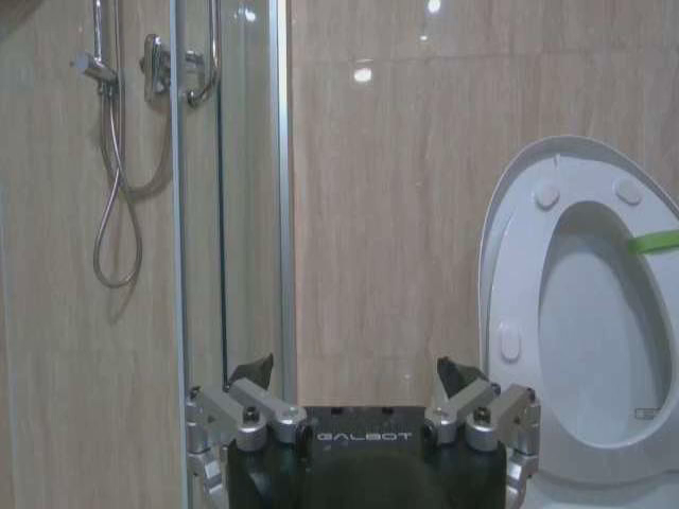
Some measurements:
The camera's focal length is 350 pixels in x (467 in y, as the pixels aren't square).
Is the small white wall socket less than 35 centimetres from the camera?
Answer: not in this picture
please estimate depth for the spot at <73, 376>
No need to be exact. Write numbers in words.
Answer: ninety-five centimetres
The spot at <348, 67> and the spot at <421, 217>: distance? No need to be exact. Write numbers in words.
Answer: thirty-six centimetres
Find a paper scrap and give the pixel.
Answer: no paper scrap visible
